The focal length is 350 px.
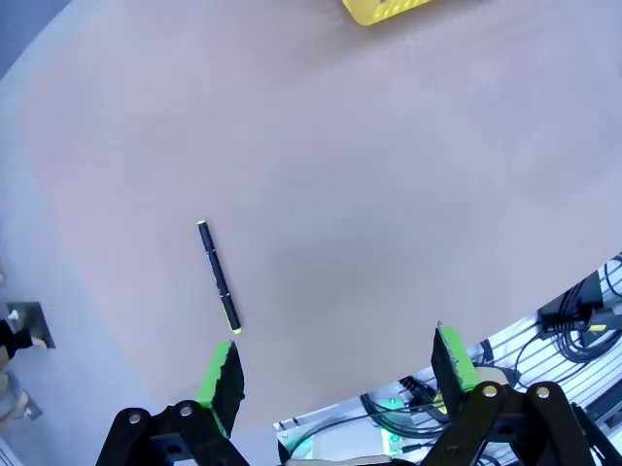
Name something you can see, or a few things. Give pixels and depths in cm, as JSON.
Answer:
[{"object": "pen", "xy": [219, 278], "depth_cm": 37.7}]

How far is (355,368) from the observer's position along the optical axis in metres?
0.39

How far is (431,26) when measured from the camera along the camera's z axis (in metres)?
0.31

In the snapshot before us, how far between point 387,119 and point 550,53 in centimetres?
22.0

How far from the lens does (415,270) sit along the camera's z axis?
0.36 m

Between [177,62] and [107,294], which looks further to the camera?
[107,294]

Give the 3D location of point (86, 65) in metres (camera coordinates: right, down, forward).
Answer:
(-0.289, -0.221, 0.350)

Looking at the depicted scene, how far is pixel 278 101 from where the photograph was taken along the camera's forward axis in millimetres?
339

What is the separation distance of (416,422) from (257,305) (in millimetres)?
380

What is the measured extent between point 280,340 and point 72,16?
0.52m

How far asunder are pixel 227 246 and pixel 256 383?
0.18m

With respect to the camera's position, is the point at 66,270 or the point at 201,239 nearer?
the point at 201,239

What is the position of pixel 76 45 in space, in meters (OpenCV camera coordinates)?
(-0.313, -0.257, 0.345)

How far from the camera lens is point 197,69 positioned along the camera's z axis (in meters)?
0.34

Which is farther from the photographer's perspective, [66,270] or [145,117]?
[66,270]

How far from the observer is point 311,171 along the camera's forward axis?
0.35 m

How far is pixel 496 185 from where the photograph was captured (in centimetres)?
33.3

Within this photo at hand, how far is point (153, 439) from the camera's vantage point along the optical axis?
0.09 metres
